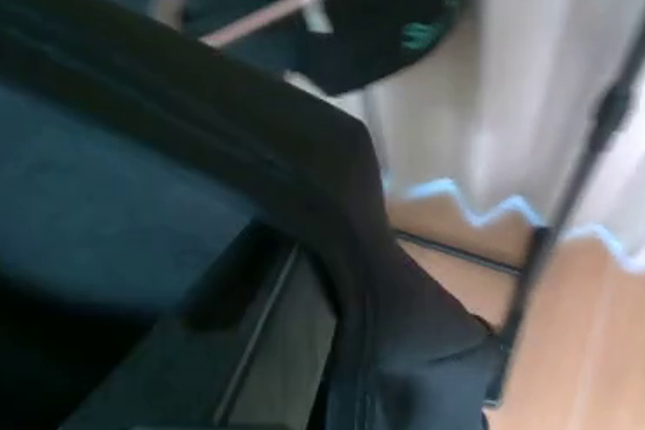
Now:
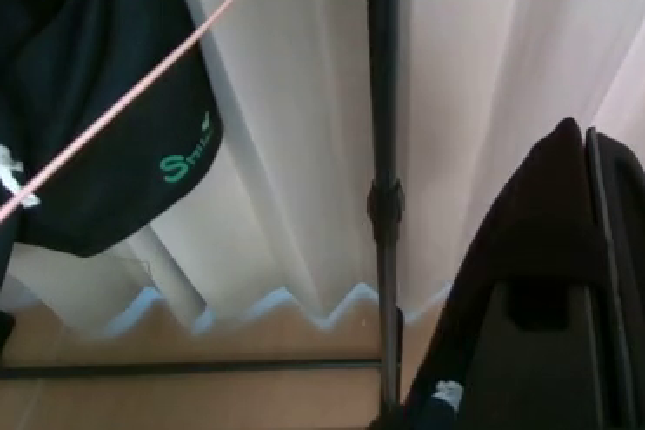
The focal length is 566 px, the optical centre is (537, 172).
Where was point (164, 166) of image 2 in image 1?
[406, 30]
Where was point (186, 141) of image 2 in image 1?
[431, 13]
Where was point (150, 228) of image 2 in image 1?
[365, 91]
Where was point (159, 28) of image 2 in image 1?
out of view
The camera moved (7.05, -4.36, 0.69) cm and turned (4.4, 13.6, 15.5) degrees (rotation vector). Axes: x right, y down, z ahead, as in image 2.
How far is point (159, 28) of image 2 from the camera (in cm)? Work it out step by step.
Match in image 1: out of view, so can't triangulate
Depth by eye ≈ 50.6 cm
